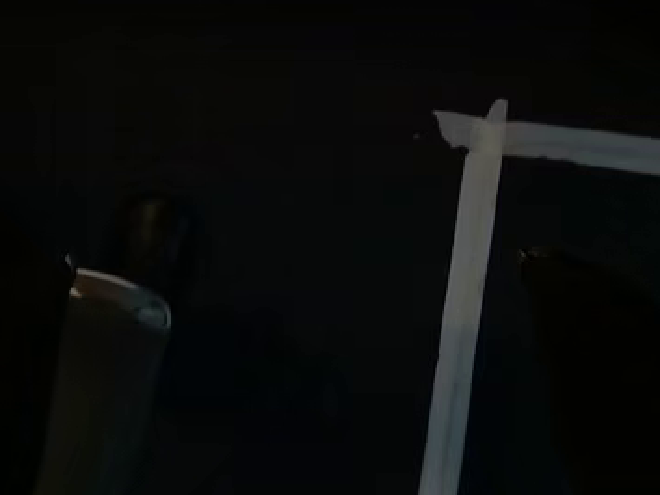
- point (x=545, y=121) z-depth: 0.680 meters
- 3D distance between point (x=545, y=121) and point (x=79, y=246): 0.423 meters
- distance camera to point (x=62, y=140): 0.621 meters
